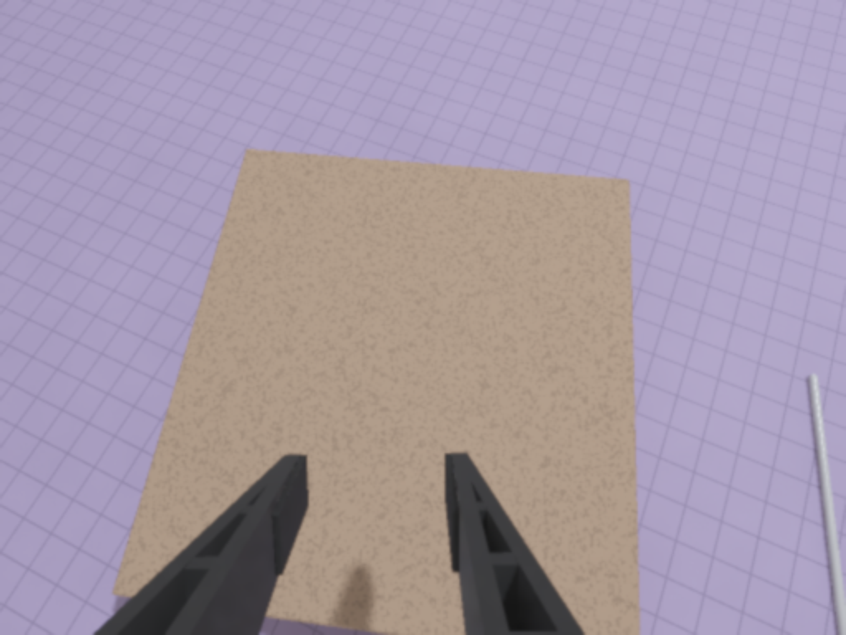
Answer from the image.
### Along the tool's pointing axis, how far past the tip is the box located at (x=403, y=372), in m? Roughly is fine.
0.09 meters.

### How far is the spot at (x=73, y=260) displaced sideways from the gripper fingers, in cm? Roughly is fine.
16 centimeters left.

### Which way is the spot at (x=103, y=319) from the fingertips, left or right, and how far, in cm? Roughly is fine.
14 centimeters left.

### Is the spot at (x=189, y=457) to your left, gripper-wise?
Yes.

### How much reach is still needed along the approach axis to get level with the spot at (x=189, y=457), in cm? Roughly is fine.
8 centimeters.

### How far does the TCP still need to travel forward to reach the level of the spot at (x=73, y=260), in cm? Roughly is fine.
16 centimeters.

